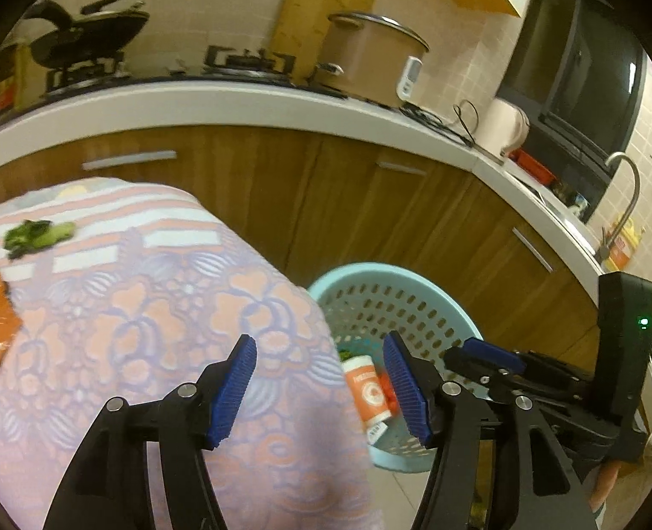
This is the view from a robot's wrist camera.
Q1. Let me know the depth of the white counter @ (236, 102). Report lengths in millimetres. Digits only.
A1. 283

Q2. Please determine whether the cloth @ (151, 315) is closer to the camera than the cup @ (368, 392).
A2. yes

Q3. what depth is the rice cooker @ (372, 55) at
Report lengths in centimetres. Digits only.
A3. 45.7

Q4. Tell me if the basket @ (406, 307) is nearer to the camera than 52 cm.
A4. yes

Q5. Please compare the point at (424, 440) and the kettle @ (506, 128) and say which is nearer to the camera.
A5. point at (424, 440)

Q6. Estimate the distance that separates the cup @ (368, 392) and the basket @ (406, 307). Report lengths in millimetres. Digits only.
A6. 150

